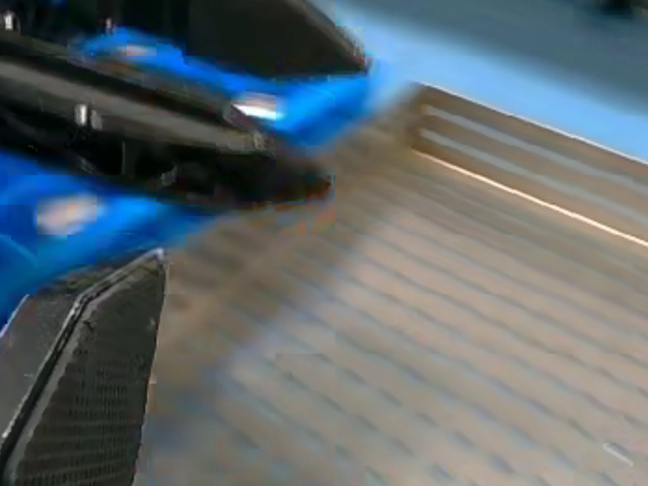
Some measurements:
* **distance to pixel <395, 162> minus distance to pixel <440, 391>:** 116 mm.
* **camera range to pixel <189, 278>:** 296 mm.
* **deeper object, pixel <88, 365> vs pixel <362, 347>:** Pixel <362, 347>.
* **excess range of pixel <192, 21> relative to pixel <151, 123>:** 58 mm.
